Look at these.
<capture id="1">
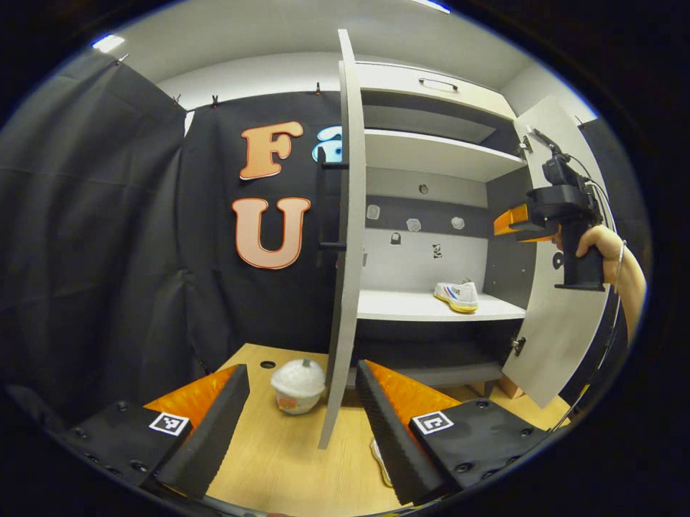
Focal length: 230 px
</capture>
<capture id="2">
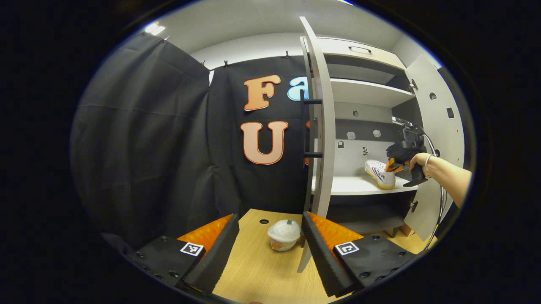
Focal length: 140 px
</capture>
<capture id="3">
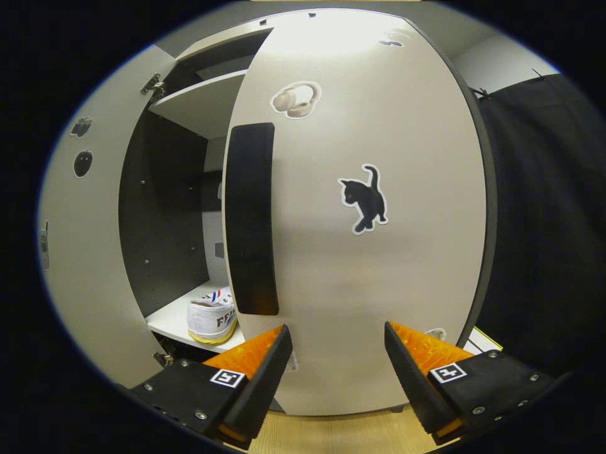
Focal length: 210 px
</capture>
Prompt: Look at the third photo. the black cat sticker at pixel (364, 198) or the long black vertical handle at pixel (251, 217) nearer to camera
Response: The long black vertical handle is nearer.

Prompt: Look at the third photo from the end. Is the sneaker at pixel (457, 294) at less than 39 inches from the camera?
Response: Yep

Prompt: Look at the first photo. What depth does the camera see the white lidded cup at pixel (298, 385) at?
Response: Depth: 18.7 inches.

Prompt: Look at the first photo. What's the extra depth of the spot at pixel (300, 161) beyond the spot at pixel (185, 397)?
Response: Close to 34.5 inches.

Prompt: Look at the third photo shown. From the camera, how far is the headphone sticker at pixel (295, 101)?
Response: It's about 5.9 inches away.

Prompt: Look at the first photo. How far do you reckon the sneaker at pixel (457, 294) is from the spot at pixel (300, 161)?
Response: It comes to 34.6 inches.

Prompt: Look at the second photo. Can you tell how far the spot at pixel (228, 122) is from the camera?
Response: I'd say 42.6 inches.

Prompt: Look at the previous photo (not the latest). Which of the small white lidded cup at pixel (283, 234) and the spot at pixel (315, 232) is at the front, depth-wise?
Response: Closer: the spot at pixel (315, 232)

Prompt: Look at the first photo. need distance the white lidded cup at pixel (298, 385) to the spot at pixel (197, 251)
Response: I get 33.9 inches.

